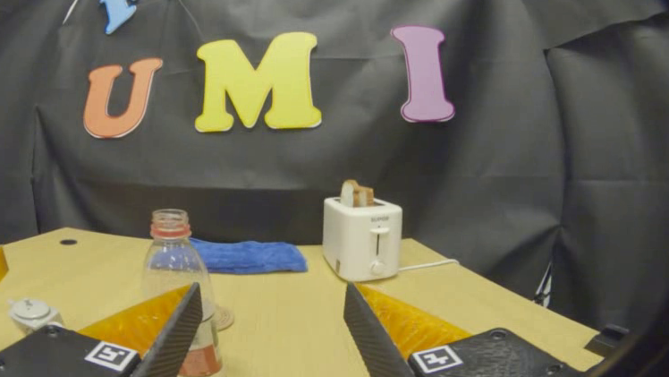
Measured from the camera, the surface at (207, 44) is 72.4 cm away.
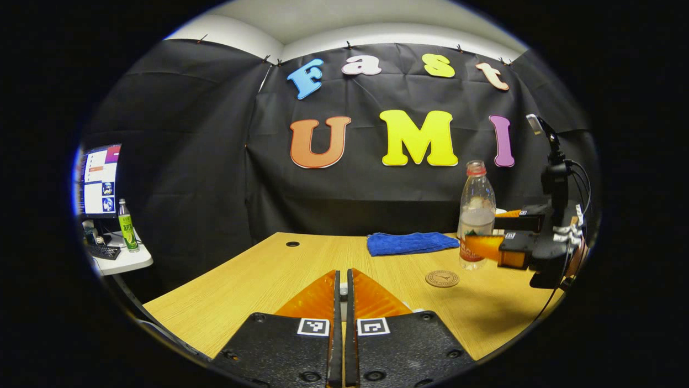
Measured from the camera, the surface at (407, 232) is 74.0 cm away.
